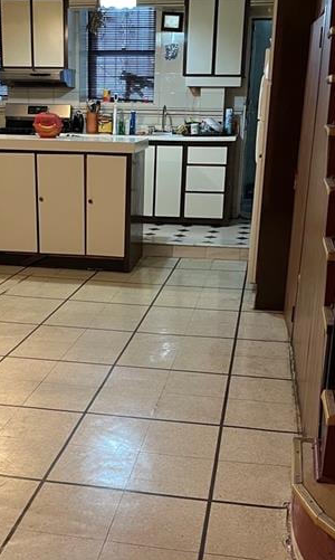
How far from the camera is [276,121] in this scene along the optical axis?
3.50m

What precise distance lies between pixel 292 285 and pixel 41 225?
2316 millimetres

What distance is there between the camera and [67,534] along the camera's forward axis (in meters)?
1.68

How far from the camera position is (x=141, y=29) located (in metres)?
6.95

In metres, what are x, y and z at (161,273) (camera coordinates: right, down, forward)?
(-0.05, -0.05, 4.64)

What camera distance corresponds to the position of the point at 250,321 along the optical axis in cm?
355

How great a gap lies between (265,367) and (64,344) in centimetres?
111

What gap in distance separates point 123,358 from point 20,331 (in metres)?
0.74

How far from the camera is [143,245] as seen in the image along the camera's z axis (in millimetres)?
5265

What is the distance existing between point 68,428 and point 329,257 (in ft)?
4.08

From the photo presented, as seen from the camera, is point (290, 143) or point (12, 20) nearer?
point (290, 143)

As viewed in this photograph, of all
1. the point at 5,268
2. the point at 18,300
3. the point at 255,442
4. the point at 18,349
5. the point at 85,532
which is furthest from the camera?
the point at 5,268

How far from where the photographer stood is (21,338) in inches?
127

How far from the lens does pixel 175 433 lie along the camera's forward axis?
2.24m

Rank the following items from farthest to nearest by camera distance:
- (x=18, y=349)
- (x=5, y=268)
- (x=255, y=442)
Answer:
(x=5, y=268) → (x=18, y=349) → (x=255, y=442)

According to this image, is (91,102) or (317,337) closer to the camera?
(317,337)

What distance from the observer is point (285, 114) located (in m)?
3.47

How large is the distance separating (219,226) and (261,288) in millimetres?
2635

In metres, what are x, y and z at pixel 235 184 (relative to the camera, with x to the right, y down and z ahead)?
(0.80, -1.12, 6.64)

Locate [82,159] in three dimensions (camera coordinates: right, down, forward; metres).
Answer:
(-0.66, -0.94, 4.47)

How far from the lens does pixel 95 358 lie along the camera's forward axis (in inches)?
116

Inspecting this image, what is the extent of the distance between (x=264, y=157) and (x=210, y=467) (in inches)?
86.8

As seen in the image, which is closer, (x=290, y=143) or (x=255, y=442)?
(x=255, y=442)
